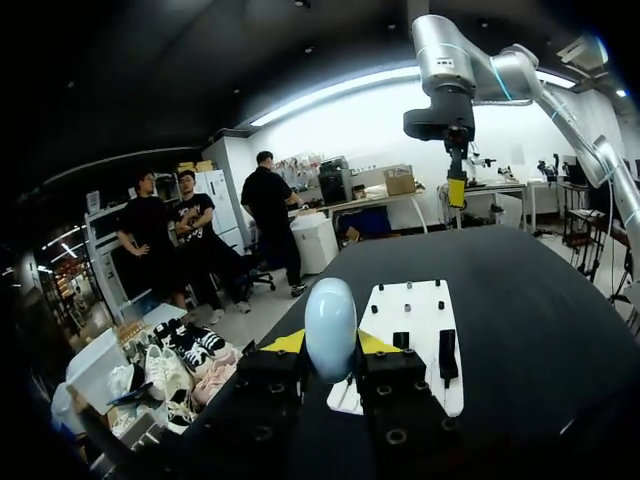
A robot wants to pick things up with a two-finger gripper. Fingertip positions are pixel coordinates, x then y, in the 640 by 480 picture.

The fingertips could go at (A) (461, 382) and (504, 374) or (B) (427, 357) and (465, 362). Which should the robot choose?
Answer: B

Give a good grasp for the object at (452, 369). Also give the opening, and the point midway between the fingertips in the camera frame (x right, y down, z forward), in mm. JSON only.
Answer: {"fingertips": [[429, 364], [462, 361]], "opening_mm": 43, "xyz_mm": [135, 135, 203]}

